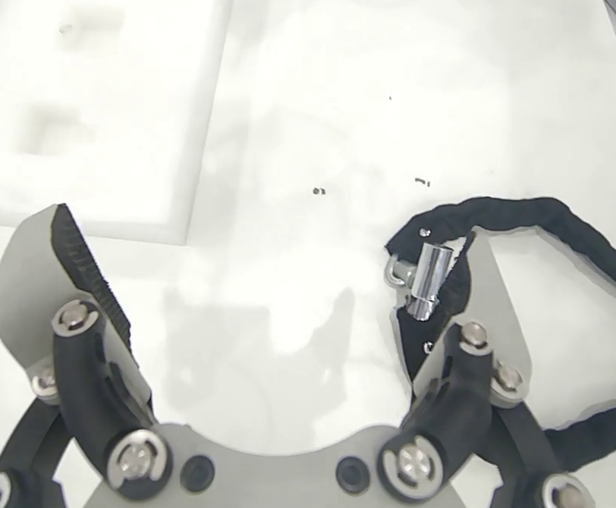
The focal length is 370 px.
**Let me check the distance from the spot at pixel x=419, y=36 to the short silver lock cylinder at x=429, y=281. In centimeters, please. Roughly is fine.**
About 23 cm.

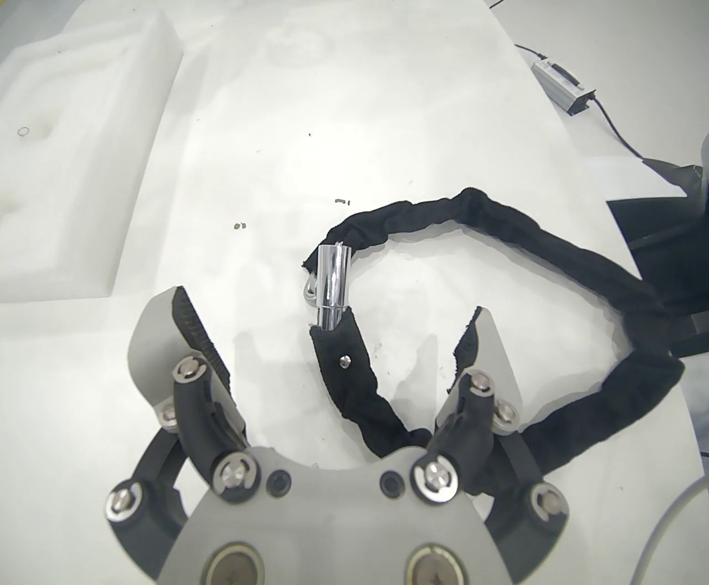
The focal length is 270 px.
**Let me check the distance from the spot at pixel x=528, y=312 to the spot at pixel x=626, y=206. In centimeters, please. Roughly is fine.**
About 58 cm.

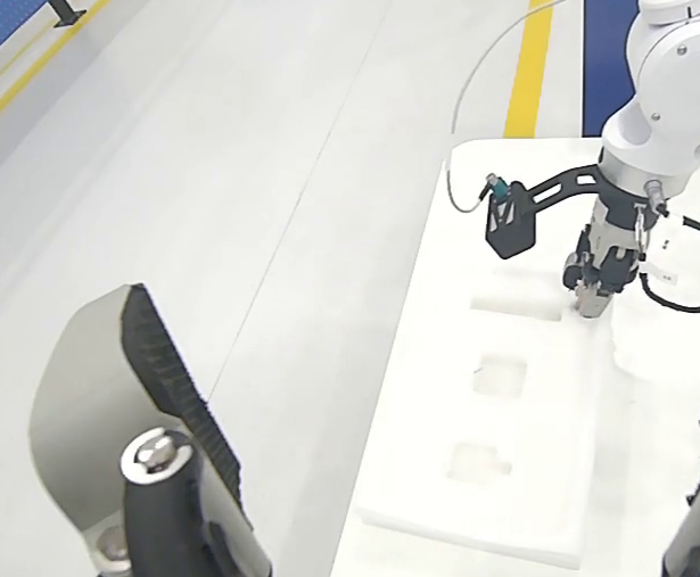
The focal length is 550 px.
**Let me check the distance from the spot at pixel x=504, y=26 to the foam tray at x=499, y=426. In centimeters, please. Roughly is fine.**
About 196 cm.

